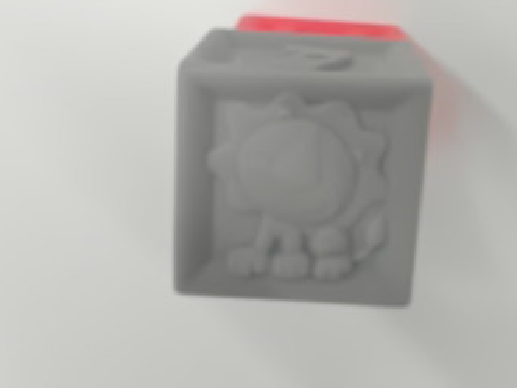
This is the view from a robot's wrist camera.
Is the grey block near 304,128's width under 10 centimetres? Yes or no?
Answer: yes
What distance separates the grey block near 304,128 from the camera, in centimetres?
Answer: 16.9 centimetres
